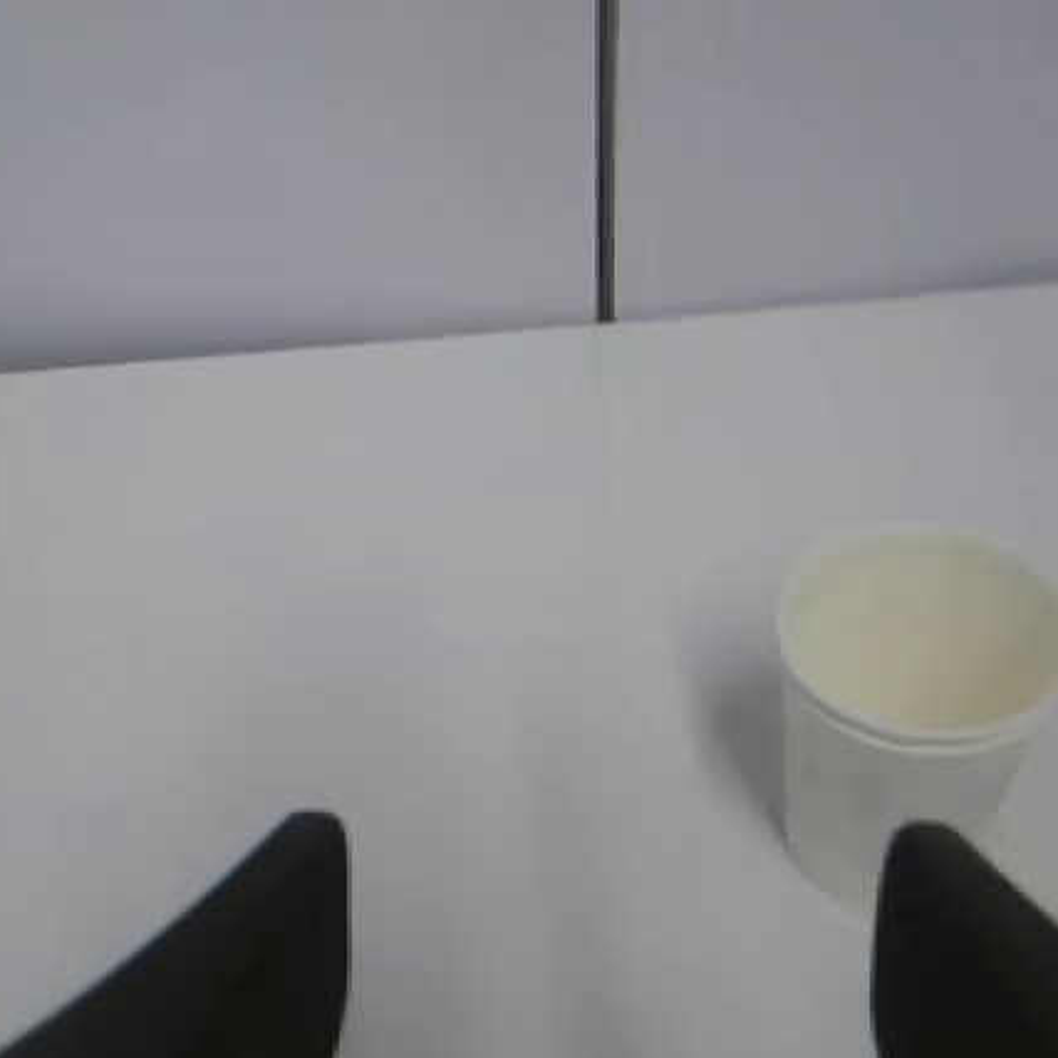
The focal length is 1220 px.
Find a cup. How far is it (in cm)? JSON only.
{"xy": [925, 642], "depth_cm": 30.0}
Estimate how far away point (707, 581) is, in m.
0.411
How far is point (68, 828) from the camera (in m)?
0.338
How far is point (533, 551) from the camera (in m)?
0.426
